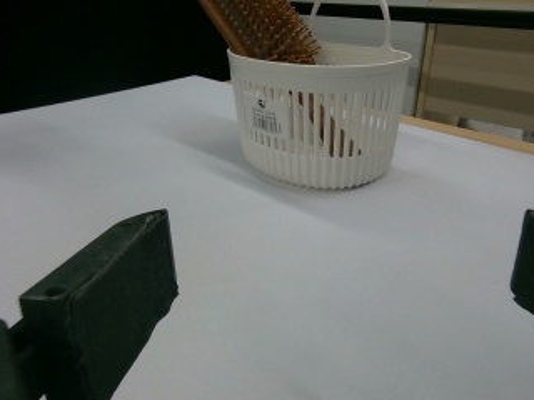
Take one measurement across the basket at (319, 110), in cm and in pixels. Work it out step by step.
Physical size ≈ 14.5 cm
Edges: (241, 136), (405, 81)
Size in pixels = √((405 - 241)² + (136 - 81)²) = 173 px
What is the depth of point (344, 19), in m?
1.518
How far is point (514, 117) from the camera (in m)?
1.303
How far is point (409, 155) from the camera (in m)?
0.371
